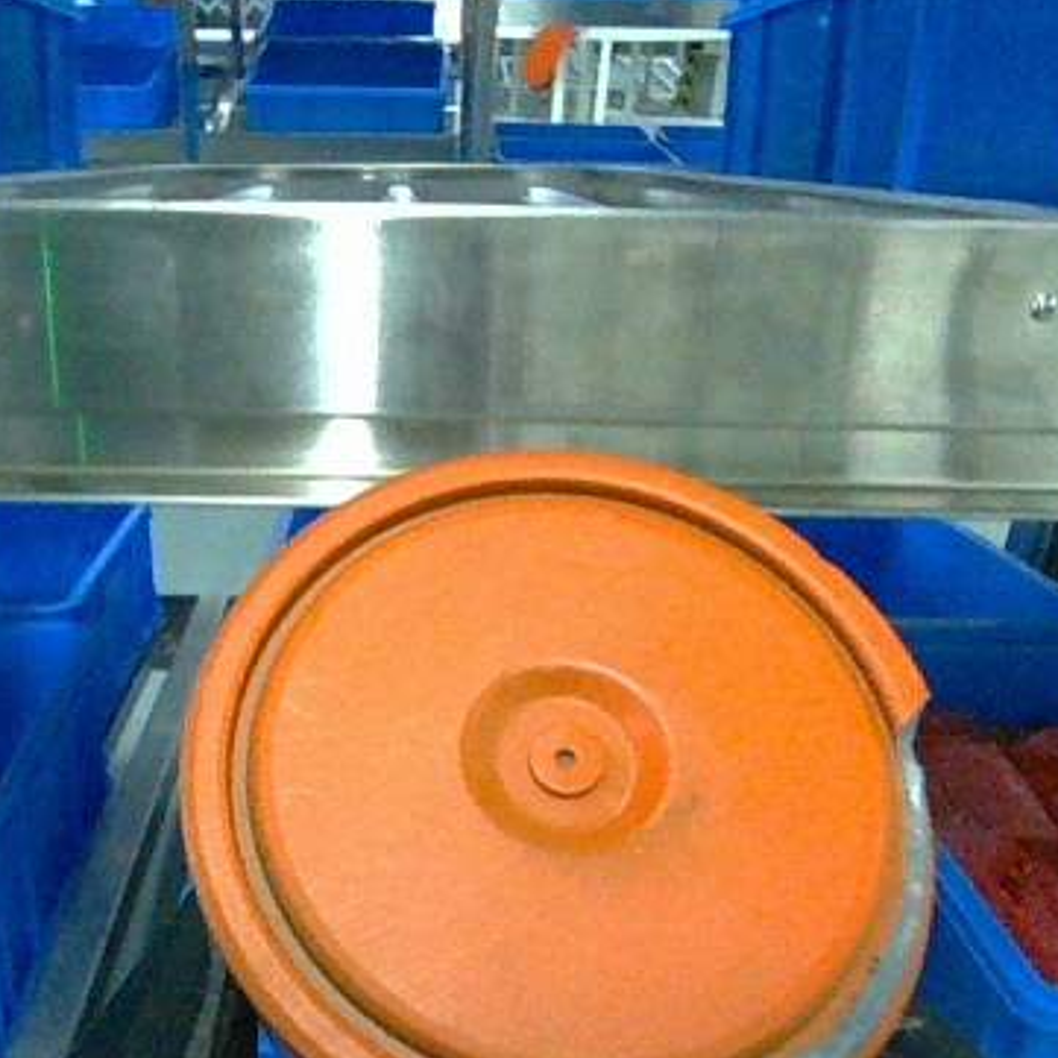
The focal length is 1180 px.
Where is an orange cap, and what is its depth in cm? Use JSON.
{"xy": [546, 798], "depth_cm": 6.7}
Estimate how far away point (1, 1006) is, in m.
0.761
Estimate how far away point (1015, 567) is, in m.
1.151
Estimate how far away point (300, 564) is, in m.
0.071
